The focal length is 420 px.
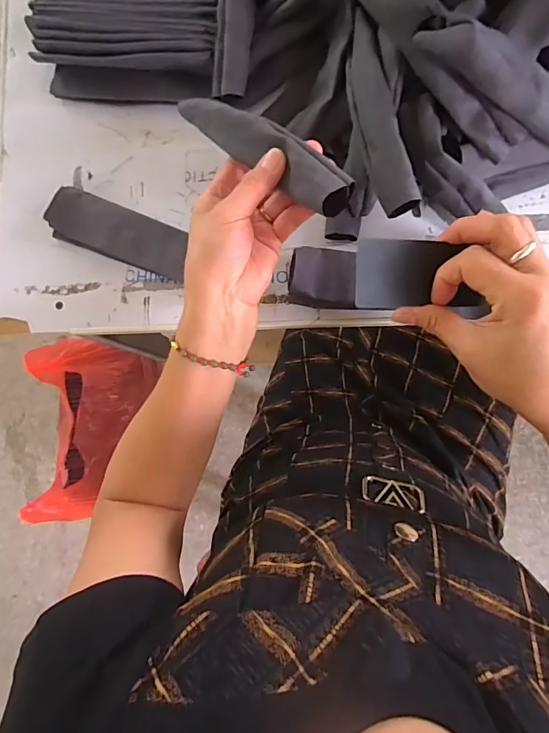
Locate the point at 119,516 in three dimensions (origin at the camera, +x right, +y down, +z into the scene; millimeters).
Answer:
(-131, 127, 358)

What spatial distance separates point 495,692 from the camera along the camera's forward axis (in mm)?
208

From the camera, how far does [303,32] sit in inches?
15.97

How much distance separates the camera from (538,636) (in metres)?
0.253

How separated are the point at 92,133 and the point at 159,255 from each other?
16.1 centimetres

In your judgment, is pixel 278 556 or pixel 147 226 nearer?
pixel 278 556

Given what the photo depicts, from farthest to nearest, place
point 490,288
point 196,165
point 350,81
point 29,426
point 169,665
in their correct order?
point 29,426
point 196,165
point 350,81
point 490,288
point 169,665

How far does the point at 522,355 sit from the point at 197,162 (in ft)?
1.190

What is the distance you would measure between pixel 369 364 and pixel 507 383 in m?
0.376

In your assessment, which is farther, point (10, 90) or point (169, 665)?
point (10, 90)

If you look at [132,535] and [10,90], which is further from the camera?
[10,90]

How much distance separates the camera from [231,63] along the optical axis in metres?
0.403

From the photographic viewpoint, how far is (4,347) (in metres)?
1.299

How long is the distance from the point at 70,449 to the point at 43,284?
588 millimetres

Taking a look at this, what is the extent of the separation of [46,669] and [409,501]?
30.7cm

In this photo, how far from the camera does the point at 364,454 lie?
475 mm

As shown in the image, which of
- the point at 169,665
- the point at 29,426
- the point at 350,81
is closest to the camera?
the point at 169,665

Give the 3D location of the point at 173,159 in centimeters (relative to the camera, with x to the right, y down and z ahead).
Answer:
(-10.7, -21.8, 44.6)

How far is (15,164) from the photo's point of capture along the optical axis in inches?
17.89

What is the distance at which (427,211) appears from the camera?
1.384ft

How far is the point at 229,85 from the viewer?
0.406m

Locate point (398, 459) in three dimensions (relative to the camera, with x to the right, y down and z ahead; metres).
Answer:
(0.142, 0.107, 0.488)
